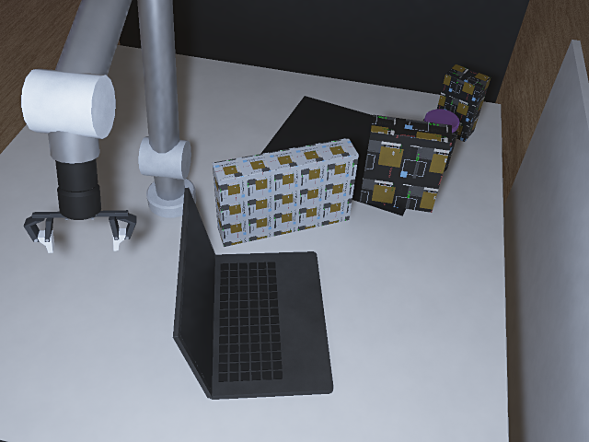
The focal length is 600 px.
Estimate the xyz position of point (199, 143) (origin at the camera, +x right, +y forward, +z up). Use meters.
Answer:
(-0.237, 1.493, 0.194)

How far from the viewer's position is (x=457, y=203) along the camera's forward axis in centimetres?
137.7

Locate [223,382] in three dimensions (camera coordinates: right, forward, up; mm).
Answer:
(-123, 1034, -279)

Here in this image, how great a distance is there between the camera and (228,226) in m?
1.22

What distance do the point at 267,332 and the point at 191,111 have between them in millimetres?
719

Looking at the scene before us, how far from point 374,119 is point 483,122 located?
1.587 ft

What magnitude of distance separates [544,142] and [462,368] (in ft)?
2.52

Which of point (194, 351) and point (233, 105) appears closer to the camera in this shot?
point (194, 351)

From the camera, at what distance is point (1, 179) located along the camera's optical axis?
138.0 centimetres

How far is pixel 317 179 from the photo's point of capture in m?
1.20

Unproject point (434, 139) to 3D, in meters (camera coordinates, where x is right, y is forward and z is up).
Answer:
(0.283, 1.209, 0.164)

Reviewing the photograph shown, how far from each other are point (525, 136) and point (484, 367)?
1805 millimetres

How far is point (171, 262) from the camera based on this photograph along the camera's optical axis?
4.027 feet

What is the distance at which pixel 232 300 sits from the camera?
1.15 meters

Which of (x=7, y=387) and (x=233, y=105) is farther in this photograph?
(x=233, y=105)

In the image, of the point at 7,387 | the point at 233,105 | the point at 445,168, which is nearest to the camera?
the point at 7,387

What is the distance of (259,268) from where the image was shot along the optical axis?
1209 mm

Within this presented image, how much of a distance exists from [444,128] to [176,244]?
1.998 feet

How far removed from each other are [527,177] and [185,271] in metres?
1.11

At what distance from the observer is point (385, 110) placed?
63.56 inches

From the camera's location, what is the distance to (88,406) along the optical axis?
100.9 cm

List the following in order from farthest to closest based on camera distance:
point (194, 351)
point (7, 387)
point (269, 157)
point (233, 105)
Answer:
point (233, 105) → point (269, 157) → point (7, 387) → point (194, 351)

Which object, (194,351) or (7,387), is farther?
(7,387)
